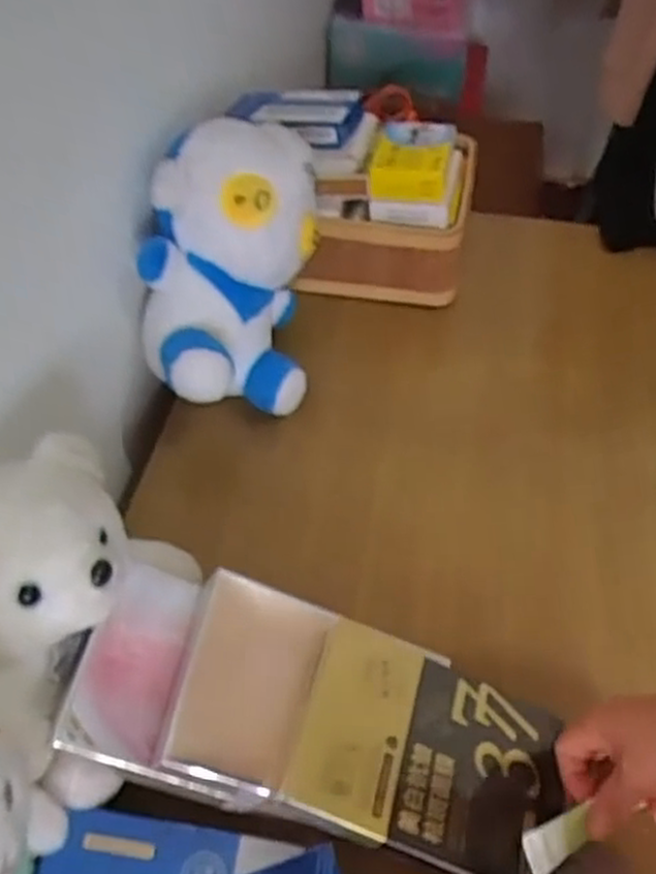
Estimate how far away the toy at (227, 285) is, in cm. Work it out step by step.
Edge pixels: (230, 117), (210, 404)
True span: about 25.9 cm
Span in the image = sqrt((230 - 210)^2 + (404 - 117)^2) = 288 px
Focal length: about 810 px
Depth = focal length * true span / span in the image = 810 * 25.9 / 288 = 72.8 cm
